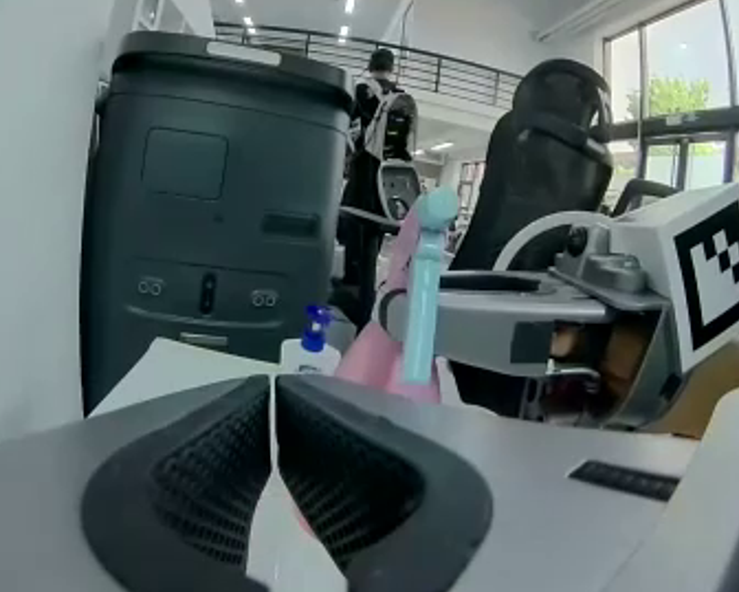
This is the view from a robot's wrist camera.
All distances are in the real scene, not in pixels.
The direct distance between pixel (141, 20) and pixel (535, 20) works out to 751.5 cm.
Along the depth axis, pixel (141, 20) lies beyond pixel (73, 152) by 74.7 cm.
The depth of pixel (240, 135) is 51.9 cm.
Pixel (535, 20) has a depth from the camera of 533.8 cm.
